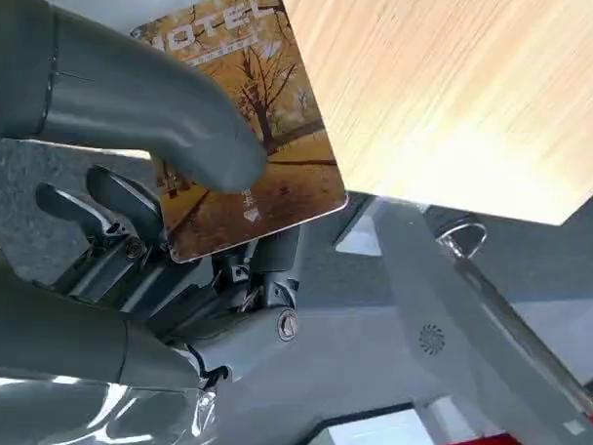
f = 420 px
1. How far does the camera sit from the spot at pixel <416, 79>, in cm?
26.9 cm
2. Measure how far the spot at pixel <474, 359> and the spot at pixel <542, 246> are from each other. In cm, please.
157.3 cm
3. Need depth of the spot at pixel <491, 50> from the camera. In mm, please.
278 mm
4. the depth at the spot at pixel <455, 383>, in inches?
48.4 in
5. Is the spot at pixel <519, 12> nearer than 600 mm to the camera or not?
Yes
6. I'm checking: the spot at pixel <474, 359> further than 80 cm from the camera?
Yes
